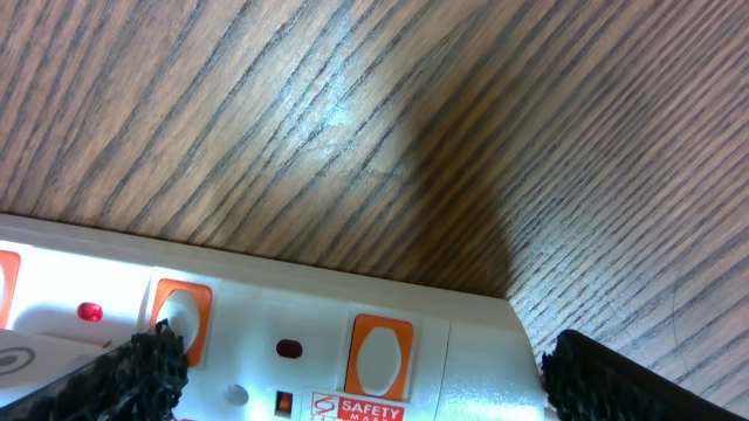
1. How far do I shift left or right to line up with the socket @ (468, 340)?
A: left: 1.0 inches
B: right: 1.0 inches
B: right: 1.0 inches
